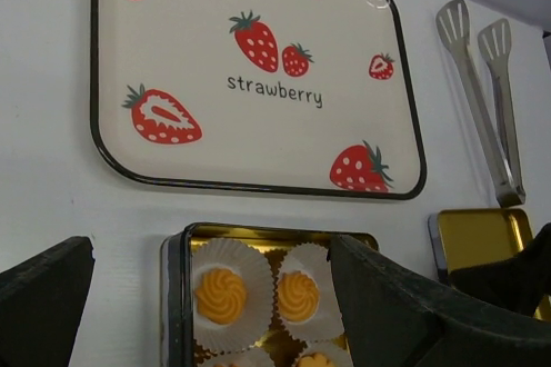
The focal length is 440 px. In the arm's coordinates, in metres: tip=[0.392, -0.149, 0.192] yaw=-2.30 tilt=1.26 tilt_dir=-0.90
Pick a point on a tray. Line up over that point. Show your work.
Tray: pixel (244, 73)
Spot straight below the gripper: (103, 294)
Error right in the image ≈ 0.109 m
Error up in the image ≈ 0.202 m
Image right, in the arm's axes = (cos(yaw), sin(yaw)) = (cos(-2.30), sin(-2.30)) = (-0.666, -0.746)
Image up, in the arm's axes = (-sin(yaw), cos(yaw)) = (0.746, -0.666)
Move = error right * image right + error up * image up = 0.109 * (-0.666, -0.746) + 0.202 * (0.746, -0.666) = (0.078, -0.216) m
Goal = tip + move = (0.392, -0.149) + (0.078, -0.216) = (0.470, -0.365) m
Length of the move = sqrt(0.078^2 + (-0.216)^2) = 0.230 m
Lined up before moving (within 0.02 m)? 0.230 >= 0.02, so no
